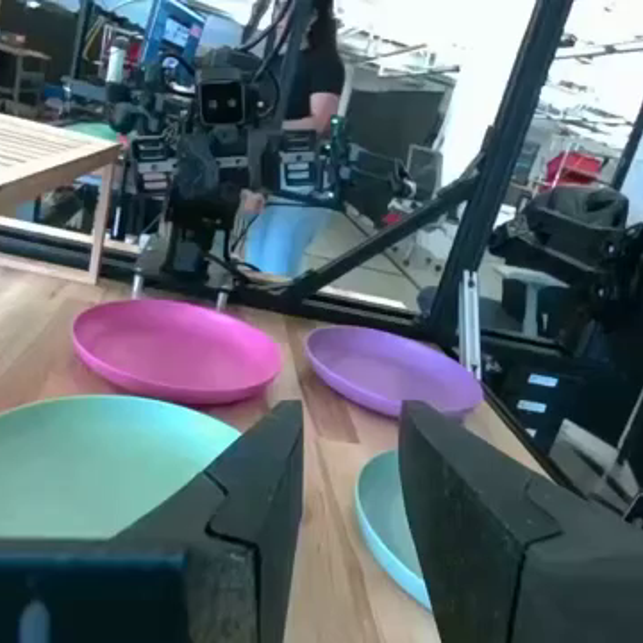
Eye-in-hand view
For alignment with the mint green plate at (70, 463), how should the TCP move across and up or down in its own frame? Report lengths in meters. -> left 0.16 m / down 0.16 m
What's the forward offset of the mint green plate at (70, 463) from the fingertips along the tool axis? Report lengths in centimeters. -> 23 cm
